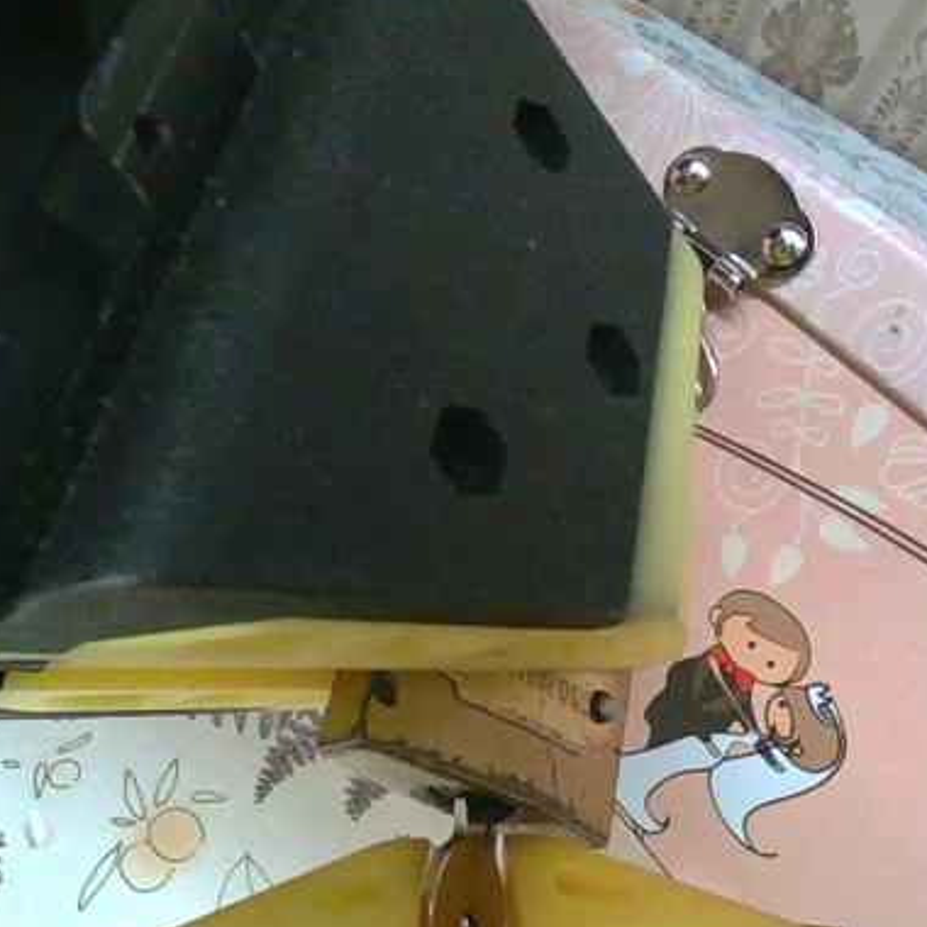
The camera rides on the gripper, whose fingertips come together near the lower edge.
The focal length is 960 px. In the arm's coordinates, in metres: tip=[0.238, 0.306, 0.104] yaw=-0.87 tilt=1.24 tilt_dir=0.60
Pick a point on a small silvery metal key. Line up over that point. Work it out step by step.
Small silvery metal key: at (462, 889)
Where the gripper would land: (468, 886)
Error right in the picture ≈ -0.003 m
Error up in the picture ≈ -0.003 m
Picture right, in the arm's axes = (cos(yaw), sin(yaw)) = (cos(-0.87), sin(-0.87)) = (0.645, -0.764)
Picture up, in the arm's axes = (-sin(yaw), cos(yaw)) = (0.764, 0.645)
Move = error right · picture right + error up · picture up = -0.003 · (0.645, -0.764) + (-0.003) · (0.764, 0.645) = (-0.004, 0.000) m
Target = tip + move = (0.238, 0.306) + (-0.004, 0.000) = (0.234, 0.306) m
Length of the move = √((-0.004)² + 0.000²) = 0.004 m
Already lined up (within 0.02 m)? 0.004 < 0.02, so yes
